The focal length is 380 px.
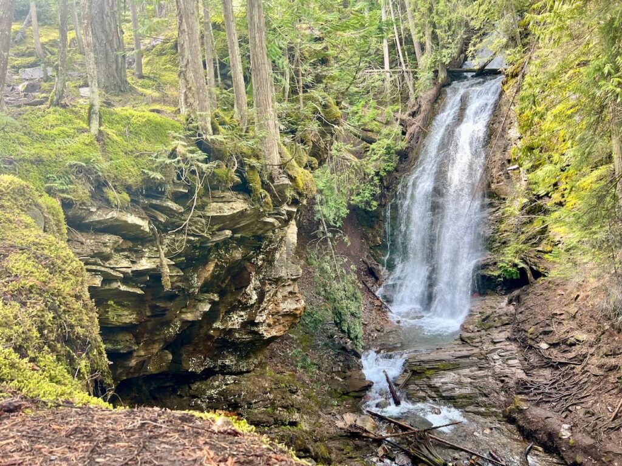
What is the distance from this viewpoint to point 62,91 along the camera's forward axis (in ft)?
23.5

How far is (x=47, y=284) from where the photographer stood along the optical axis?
3.65 m

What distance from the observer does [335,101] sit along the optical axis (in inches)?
486

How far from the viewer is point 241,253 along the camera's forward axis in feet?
27.6

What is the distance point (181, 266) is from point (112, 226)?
1.81 meters

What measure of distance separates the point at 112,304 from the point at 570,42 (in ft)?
28.6

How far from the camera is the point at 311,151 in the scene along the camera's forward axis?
40.1 feet

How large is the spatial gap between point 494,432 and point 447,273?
7308 millimetres

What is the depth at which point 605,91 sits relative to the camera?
5254 mm

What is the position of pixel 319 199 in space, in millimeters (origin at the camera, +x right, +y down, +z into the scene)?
(278, -1144, 12750)

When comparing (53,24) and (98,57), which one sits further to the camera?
(53,24)

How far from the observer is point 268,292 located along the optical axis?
8.90m

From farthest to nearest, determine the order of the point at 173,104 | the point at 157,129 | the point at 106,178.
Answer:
the point at 173,104
the point at 157,129
the point at 106,178

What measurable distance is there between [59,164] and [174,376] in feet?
16.5

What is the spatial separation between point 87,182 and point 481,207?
44.4 feet

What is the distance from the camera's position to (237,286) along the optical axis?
8.55 meters

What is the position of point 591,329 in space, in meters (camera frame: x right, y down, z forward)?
(6.39, 2.19, 8.55)

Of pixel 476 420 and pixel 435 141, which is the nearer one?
pixel 476 420

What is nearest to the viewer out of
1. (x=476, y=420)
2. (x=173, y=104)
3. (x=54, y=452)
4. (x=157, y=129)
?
(x=54, y=452)

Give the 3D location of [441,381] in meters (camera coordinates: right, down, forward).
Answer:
(3.44, 3.92, 9.87)

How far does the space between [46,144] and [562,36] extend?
27.1ft

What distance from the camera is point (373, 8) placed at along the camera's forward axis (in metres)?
18.7
